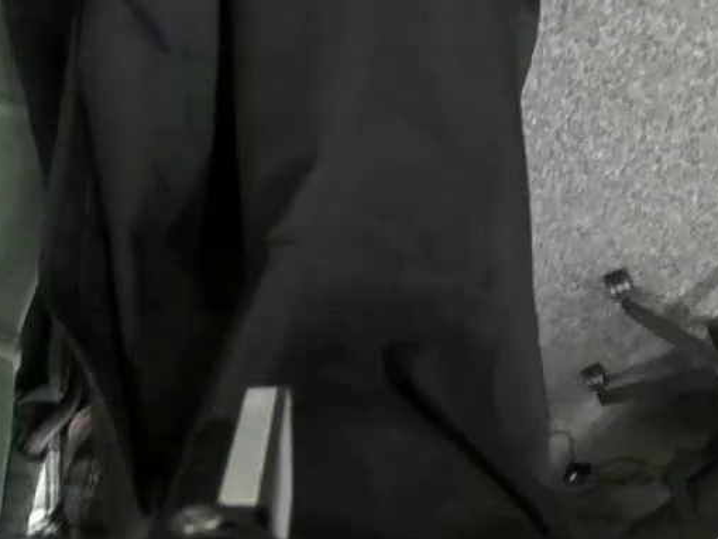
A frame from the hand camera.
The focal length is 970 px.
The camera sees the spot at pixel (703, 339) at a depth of 238.0 cm.
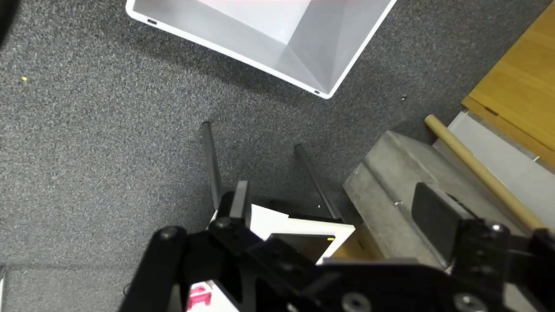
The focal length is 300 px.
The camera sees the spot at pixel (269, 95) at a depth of 172.3 cm.
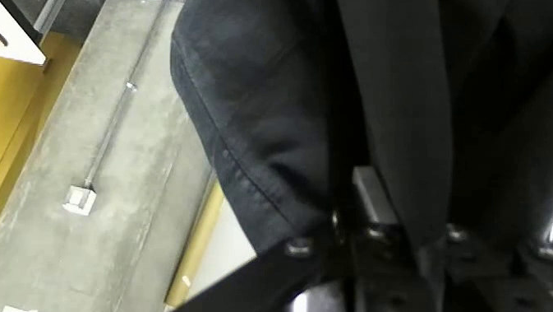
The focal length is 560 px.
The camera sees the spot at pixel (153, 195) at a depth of 218.6 cm.
